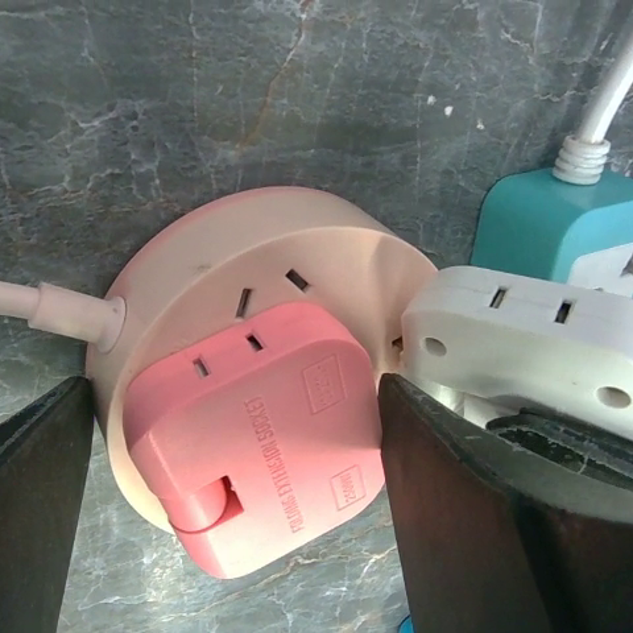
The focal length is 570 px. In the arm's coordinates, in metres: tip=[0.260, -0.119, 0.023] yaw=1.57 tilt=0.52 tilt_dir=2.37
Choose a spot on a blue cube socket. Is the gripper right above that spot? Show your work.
Blue cube socket: pixel (551, 220)
Where the gripper would land: (233, 389)
Error right in the picture ≈ 0.096 m
Error up in the picture ≈ 0.033 m
Picture right, in the arm's axes = (cos(yaw), sin(yaw)) = (cos(1.57), sin(1.57)) = (0.001, 1.000)
Picture up, in the arm's axes = (-sin(yaw), cos(yaw)) = (-1.000, 0.001)
Move = error right × picture right + error up × picture up = 0.096 × (0.001, 1.000) + 0.033 × (-1.000, 0.001) = (-0.033, 0.096) m
Target = tip + move = (0.260, -0.119) + (-0.033, 0.096) = (0.227, -0.023) m
Length of the move = √((-0.033)² + 0.096²) = 0.102 m
Lined up (within 0.02 m)? 0.102 ≥ 0.02, so no
